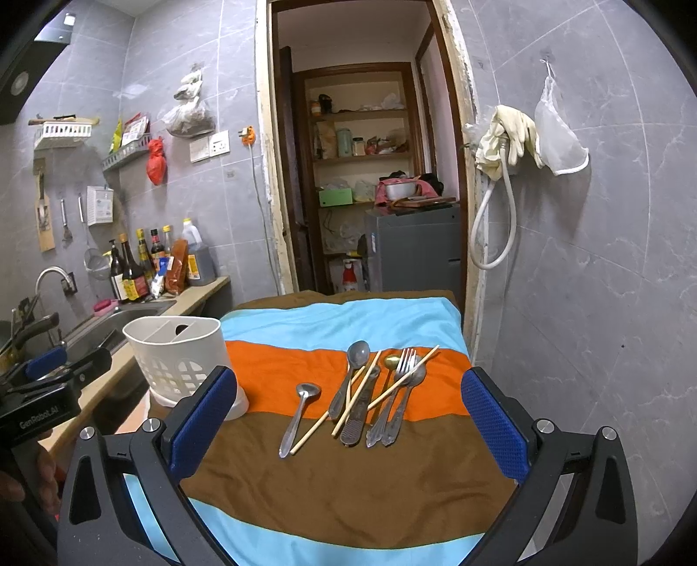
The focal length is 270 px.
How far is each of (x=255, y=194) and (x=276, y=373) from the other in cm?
68.7

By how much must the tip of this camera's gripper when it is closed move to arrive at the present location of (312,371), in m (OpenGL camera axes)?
(-0.053, -0.089, -0.268)

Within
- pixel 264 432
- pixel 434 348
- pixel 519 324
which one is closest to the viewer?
pixel 264 432

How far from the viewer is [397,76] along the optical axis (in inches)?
65.87

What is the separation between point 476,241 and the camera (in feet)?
2.886

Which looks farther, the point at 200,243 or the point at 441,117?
the point at 441,117

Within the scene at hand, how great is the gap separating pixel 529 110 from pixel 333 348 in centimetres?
86.7

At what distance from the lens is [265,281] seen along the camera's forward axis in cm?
97.0

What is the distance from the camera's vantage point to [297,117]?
1747mm

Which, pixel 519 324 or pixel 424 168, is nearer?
pixel 519 324

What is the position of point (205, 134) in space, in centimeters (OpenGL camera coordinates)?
(-51.6, 57.2, -76.1)

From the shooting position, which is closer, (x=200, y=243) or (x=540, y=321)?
(x=540, y=321)

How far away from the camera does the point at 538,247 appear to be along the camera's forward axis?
0.659 m

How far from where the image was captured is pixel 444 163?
1575 mm

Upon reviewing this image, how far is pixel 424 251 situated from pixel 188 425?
131.3 centimetres

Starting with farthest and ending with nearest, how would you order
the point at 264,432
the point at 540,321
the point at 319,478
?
1. the point at 540,321
2. the point at 264,432
3. the point at 319,478

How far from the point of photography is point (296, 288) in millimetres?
1015

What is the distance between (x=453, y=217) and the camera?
1233mm

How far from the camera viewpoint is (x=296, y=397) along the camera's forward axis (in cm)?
34.4

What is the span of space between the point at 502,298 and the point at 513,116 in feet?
2.235

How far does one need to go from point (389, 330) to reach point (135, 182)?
118.3cm

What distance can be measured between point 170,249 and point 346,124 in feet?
5.693

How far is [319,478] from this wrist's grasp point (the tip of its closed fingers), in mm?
180

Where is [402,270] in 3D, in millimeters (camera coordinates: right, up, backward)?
(281, 96, -1312)

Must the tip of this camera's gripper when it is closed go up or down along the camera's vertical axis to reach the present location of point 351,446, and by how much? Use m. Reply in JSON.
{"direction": "down", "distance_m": 0.134}

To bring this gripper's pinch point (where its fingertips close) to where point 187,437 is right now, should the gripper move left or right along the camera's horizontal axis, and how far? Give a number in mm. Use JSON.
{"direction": "left", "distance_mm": 51}

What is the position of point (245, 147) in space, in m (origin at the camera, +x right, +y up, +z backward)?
(-0.352, 0.497, -0.794)
